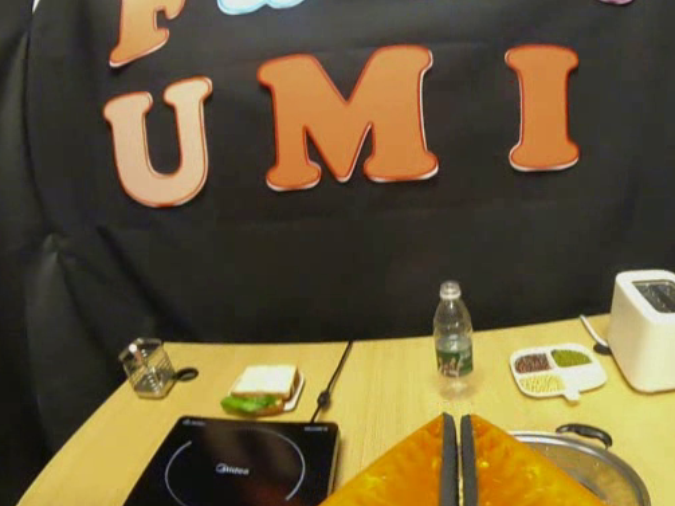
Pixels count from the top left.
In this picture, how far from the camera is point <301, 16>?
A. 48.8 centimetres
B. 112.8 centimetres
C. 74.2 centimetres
C.
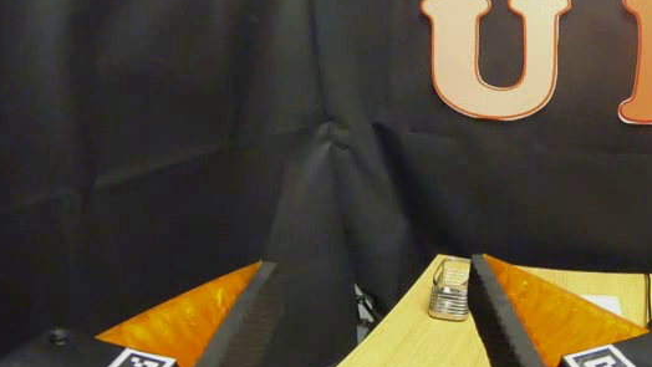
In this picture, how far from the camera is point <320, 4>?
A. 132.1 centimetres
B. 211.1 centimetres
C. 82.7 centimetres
C.
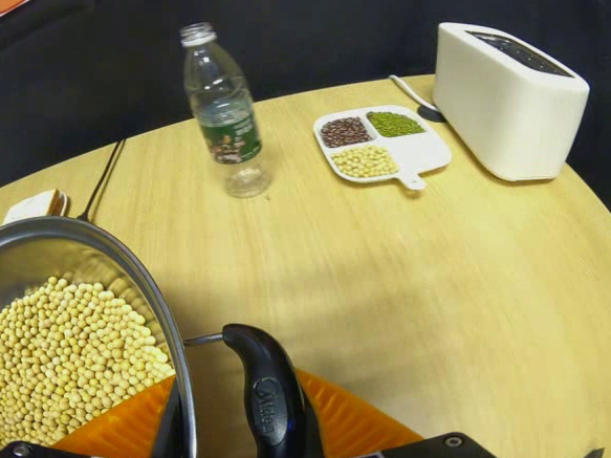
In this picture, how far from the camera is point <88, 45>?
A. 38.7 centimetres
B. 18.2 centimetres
A.
